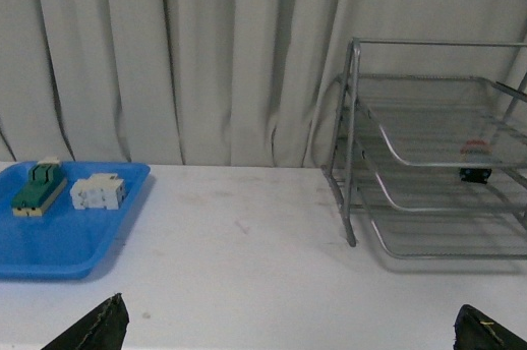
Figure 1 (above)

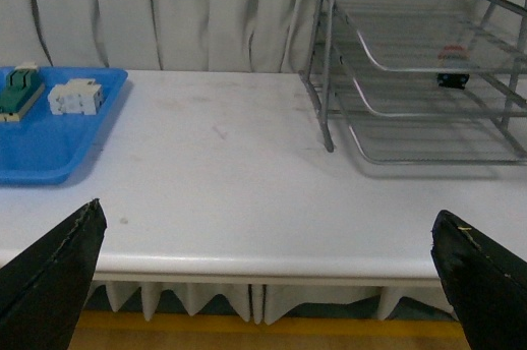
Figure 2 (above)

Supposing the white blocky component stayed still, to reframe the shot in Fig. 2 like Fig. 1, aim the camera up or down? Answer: up
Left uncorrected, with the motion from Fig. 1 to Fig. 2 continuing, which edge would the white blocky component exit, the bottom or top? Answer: top
